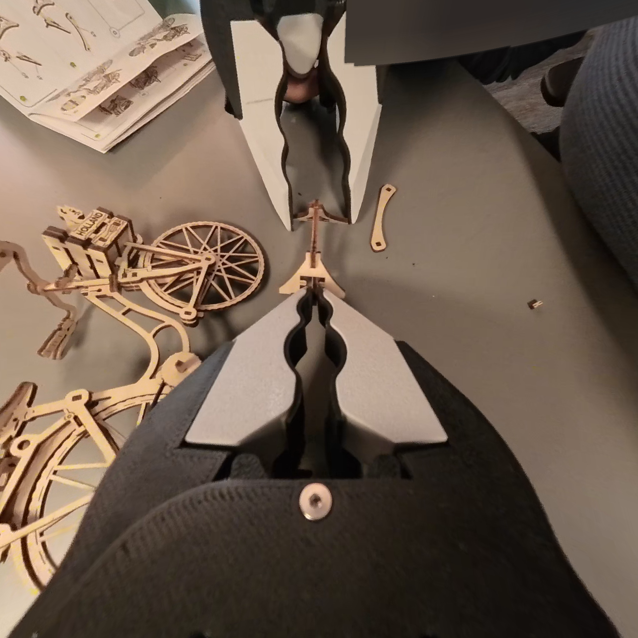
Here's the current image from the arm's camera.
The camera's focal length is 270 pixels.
1. Which one is more in the foreground, the tiny wooden block located at [534, 303] or the open instruction booklet located at [103, 69]? Reply in plain English.
Should be the tiny wooden block.
2. How far are the tiny wooden block located at [534, 303] and the curved slotted strip located at [381, 219] from each other? A rough figure will do. Reply in plain English.
Somewhere around 11cm.
3. Checking: how far is the surface at [149, 385] from my camera right now? A rough figure will do. Reply in plain English.
It's about 12cm away.
4. Let me check the distance from the open instruction booklet located at [103, 69] to the smooth grey table located at [466, 345]. A rough figure will do. Reply in plain English.
They're about 34cm apart.
5. Is the curved slotted strip located at [381, 219] nearer the camera than the smooth grey table located at [466, 345], or is it the reverse? Reply in plain English.
Closer: the smooth grey table
6. Estimate how far the surface at [621, 40] lies from the surface at [225, 395] in the physical scene. A rough figure will do. Reply in plain English.
Approximately 28cm.
7. Which sits further from the lens, the surface at [621, 40] or the surface at [388, 341]? Reply in plain English.
The surface at [621, 40], it's more distant.
